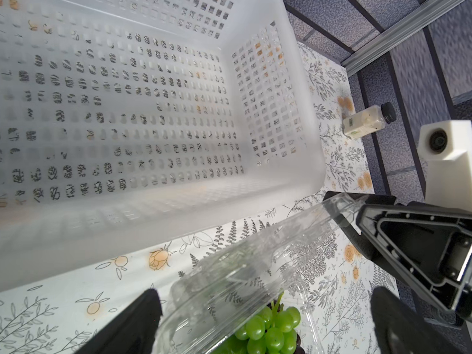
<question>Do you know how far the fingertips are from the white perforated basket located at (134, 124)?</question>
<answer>8.4 inches.</answer>
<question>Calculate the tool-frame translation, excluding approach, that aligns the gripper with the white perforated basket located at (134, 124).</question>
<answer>5.3 inches to the left and 1.1 inches up.</answer>
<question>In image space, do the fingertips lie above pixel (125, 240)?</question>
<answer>No.</answer>
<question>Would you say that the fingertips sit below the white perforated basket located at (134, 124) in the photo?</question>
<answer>Yes.</answer>
